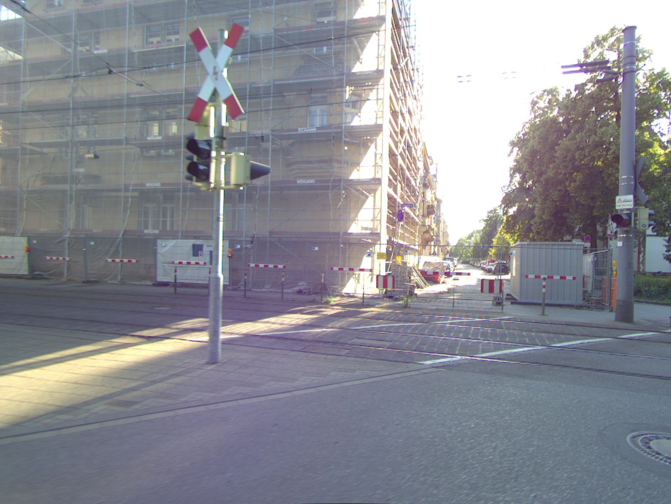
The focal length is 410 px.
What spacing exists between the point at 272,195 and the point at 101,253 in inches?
326

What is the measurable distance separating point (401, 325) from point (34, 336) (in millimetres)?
6584

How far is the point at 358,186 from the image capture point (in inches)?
659

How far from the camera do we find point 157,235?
2057cm

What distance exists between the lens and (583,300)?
44.7 ft

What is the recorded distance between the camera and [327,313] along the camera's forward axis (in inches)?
400

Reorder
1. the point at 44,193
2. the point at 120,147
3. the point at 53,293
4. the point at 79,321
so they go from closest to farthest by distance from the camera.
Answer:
the point at 79,321 < the point at 53,293 < the point at 120,147 < the point at 44,193

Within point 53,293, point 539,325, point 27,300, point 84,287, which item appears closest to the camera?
point 539,325

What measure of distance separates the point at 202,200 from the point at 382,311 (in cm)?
1230

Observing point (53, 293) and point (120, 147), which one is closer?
point (53, 293)

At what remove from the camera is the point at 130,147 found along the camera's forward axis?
20803mm

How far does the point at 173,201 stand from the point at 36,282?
6362 mm

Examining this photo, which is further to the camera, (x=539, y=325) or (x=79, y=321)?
(x=539, y=325)

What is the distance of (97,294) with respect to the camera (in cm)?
1321

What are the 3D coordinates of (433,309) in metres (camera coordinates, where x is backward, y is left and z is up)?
(-11.54, -2.77, -1.55)

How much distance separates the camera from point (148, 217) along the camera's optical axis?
2083 cm

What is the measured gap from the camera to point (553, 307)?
12781 millimetres

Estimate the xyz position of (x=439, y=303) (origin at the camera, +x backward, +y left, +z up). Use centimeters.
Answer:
(-1304, -333, -158)

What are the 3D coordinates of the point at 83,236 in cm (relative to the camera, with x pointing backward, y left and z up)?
(-1872, 1119, 64)

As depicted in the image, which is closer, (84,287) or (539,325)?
(539,325)

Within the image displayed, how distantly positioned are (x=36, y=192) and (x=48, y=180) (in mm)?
1819

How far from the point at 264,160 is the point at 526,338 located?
46.8ft

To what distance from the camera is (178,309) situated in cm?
1030
